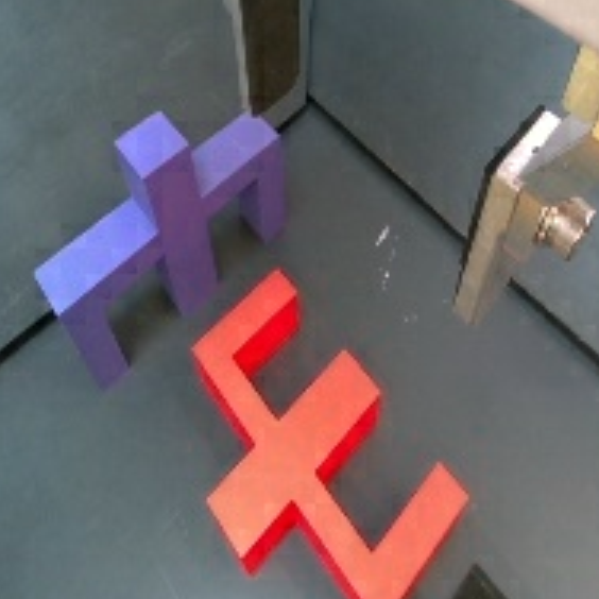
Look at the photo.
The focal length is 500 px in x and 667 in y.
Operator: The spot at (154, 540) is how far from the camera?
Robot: Around 11.2 inches.
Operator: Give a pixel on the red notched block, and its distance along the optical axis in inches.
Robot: (317, 457), 10.6 inches
